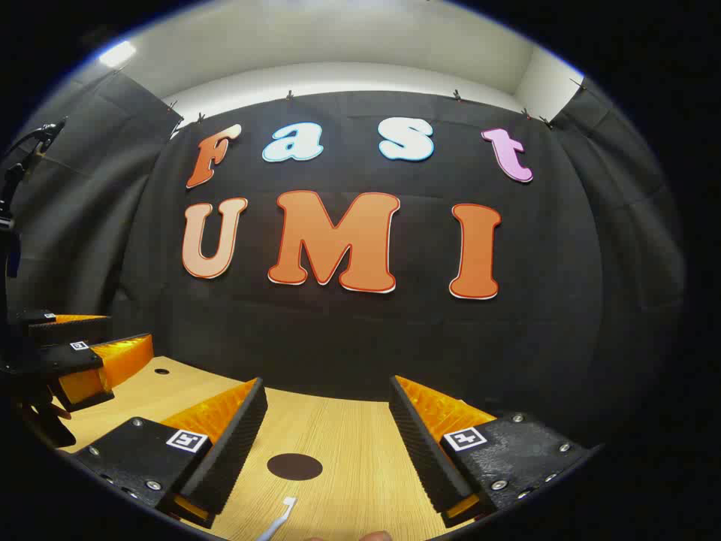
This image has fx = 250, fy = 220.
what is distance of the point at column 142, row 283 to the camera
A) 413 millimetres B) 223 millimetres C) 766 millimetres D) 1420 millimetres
C) 766 millimetres
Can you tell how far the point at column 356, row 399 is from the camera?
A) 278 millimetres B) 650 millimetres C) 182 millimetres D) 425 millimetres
B) 650 millimetres
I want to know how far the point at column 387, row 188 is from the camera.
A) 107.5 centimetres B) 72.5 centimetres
B) 72.5 centimetres
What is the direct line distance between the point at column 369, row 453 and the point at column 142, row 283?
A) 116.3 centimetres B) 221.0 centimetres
A) 116.3 centimetres
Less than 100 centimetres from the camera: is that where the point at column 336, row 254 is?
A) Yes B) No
A) Yes
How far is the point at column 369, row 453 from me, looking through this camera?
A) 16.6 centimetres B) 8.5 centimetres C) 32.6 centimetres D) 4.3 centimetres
C) 32.6 centimetres
